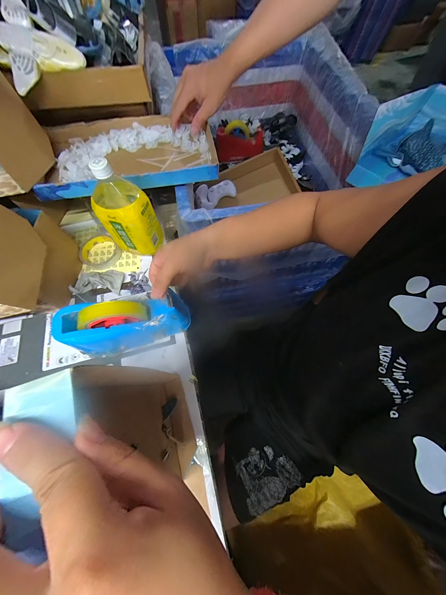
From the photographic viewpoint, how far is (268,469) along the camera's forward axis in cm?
44.3

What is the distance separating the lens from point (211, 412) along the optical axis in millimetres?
551

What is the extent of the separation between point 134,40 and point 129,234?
44.5 centimetres

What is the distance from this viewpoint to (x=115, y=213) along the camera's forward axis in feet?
1.156

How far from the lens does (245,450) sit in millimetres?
504

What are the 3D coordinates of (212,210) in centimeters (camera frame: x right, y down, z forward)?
(-2.1, -17.8, 40.4)

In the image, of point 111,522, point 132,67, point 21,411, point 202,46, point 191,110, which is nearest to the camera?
point 111,522

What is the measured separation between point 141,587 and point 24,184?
53.8cm

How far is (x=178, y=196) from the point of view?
1.396 ft

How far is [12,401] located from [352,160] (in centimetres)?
93.6

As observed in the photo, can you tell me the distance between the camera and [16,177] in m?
0.347

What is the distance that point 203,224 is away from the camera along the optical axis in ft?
1.343

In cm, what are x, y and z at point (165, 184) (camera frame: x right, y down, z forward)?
(-12.2, -24.1, 41.9)

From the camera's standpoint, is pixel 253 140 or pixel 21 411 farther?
pixel 253 140

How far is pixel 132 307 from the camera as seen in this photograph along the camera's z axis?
0.322 meters

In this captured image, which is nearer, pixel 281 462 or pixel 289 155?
pixel 281 462

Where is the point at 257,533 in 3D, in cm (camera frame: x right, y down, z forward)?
(10.5, 72.4, 60.2)

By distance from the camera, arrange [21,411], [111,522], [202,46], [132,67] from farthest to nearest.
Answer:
[202,46]
[132,67]
[21,411]
[111,522]

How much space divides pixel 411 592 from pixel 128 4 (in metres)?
1.563

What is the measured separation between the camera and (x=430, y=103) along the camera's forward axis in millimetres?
472

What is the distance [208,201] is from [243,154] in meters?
0.300

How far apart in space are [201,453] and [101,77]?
0.738 metres

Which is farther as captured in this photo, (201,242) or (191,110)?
(191,110)
